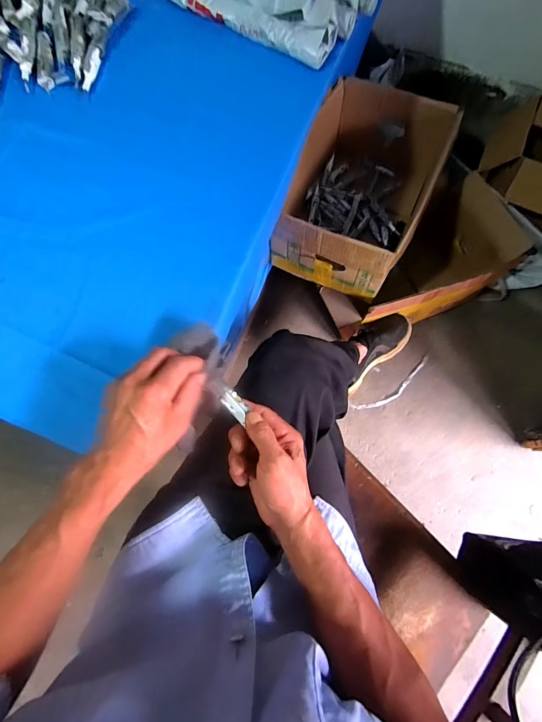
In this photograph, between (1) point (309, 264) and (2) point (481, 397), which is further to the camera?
(2) point (481, 397)

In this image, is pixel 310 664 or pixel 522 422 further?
pixel 522 422

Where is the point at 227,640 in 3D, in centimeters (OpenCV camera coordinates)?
(-3.8, 24.8, 30.2)

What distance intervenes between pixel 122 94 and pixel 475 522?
1.22 meters

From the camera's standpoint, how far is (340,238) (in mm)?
692

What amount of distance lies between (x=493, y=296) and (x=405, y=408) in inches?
16.80

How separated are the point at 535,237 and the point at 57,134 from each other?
1.12m

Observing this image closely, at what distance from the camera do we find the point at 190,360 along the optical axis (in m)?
0.35

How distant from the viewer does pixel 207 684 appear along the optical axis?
0.26 m

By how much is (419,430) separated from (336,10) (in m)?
0.93

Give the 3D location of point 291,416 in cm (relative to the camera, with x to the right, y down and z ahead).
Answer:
(2.5, 6.8, 42.0)

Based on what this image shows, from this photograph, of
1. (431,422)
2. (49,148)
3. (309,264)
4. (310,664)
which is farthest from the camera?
(431,422)

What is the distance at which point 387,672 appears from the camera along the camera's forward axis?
0.29 m

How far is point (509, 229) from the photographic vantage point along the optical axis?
0.83m

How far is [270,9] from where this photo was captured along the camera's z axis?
18.98 inches

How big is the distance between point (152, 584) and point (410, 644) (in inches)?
16.88

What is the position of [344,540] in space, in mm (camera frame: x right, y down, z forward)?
(94, 232, 439)

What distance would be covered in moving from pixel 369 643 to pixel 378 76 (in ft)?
3.96

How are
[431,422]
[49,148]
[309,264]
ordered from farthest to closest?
[431,422]
[309,264]
[49,148]

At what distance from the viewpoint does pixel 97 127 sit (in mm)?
481

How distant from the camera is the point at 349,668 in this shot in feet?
1.01

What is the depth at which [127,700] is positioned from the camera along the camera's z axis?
238 millimetres

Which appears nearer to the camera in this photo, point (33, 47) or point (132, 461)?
point (132, 461)
